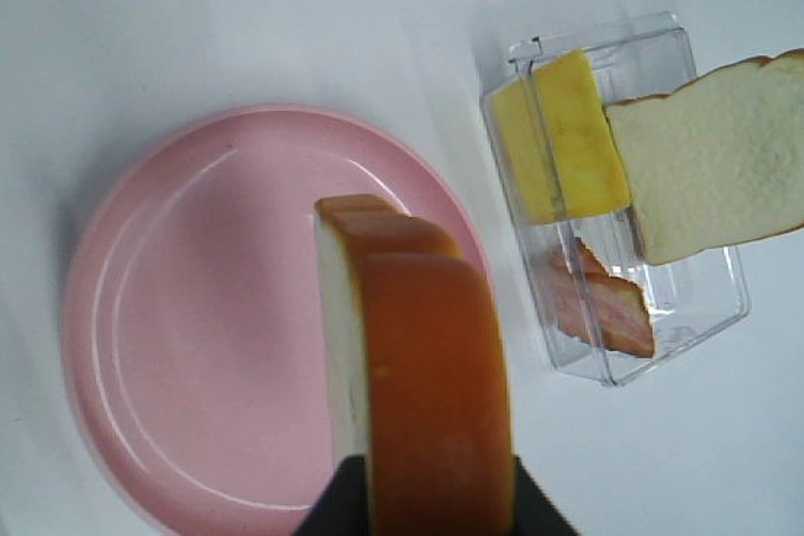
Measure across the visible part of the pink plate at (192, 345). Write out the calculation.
Real span ≈ 19.4 cm
Edge pixels: (115, 480), (371, 128)
Span in pixels = √((371 − 115)² + (480 − 128)²) = 435 px
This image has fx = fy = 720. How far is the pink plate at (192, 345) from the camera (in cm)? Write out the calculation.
Depth = focal length × real span ÷ span in pixels = 720 × 19.4 ÷ 435 = 32.1 cm
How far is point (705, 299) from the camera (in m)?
0.500
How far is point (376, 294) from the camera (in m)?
0.093
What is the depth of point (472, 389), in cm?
9.0
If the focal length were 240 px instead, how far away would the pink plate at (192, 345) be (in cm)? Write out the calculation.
Depth = focal length × real span ÷ span in pixels = 240 × 19.4 ÷ 435 = 10.7 cm
